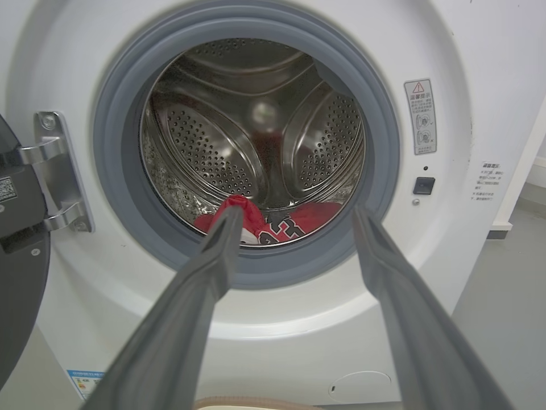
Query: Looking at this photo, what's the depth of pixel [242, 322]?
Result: About 43.9 cm from the camera.
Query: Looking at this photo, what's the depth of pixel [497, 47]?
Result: About 23.1 cm from the camera.
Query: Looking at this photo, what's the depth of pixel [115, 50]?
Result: About 27.1 cm from the camera.
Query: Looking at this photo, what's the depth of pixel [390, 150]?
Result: About 30.3 cm from the camera.
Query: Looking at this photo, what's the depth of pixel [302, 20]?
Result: About 24.8 cm from the camera.
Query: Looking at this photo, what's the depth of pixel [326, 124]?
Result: About 71.7 cm from the camera.
